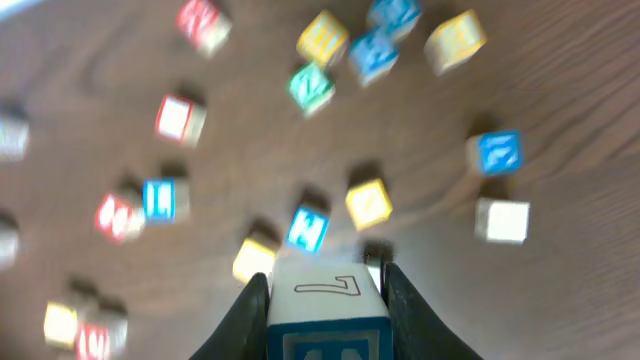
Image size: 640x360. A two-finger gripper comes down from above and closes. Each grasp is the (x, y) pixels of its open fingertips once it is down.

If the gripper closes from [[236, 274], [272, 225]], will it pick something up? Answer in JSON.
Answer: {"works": true}

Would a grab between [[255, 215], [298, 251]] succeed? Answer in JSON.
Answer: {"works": false, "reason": "slips"}

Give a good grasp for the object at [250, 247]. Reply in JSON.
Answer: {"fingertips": [[238, 235], [279, 272]]}

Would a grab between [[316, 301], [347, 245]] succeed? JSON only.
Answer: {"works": false, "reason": "misses"}

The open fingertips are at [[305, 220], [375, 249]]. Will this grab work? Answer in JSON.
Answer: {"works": false, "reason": "finger_hits_object"}

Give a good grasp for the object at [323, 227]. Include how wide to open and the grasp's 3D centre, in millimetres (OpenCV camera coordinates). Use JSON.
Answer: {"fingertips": [[285, 213], [335, 237]], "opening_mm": 52, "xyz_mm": [-6, 44, 304]}

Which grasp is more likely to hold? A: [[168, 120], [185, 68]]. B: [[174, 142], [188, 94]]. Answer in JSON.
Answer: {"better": "B", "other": "finger_hits_object"}

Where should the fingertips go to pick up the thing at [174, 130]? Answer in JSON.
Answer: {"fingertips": [[169, 137], [205, 102]]}

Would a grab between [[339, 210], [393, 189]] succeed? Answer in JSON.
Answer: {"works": true}

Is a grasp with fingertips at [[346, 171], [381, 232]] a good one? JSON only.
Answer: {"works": true}

